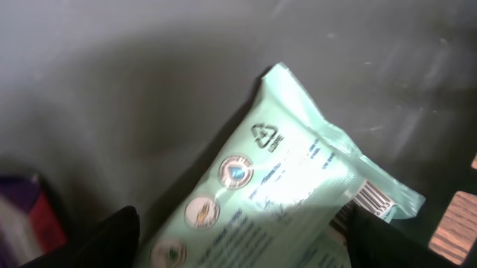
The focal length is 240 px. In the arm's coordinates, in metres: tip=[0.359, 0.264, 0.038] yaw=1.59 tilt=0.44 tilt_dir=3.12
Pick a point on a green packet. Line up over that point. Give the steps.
Green packet: pixel (291, 170)
Where the gripper would land: (236, 220)
Offset right in the picture ≈ 0.019 m
Offset up in the picture ≈ 0.021 m
Picture right, in the arm's axes = (cos(yaw), sin(yaw)) = (cos(1.59), sin(1.59)) = (-0.019, 1.000)
Picture up, in the arm's axes = (-sin(yaw), cos(yaw)) = (-1.000, -0.019)
Move = offset right · picture right + offset up · picture up = 0.019 · (-0.019, 1.000) + 0.021 · (-1.000, -0.019) = (-0.021, 0.019) m
Target = tip + move = (0.359, 0.264) + (-0.021, 0.019) = (0.338, 0.283) m
Distance to move = √((-0.021)² + 0.019²) = 0.028 m
Lined up to begin with (within 0.02 m)? 0.028 ≥ 0.02, so no
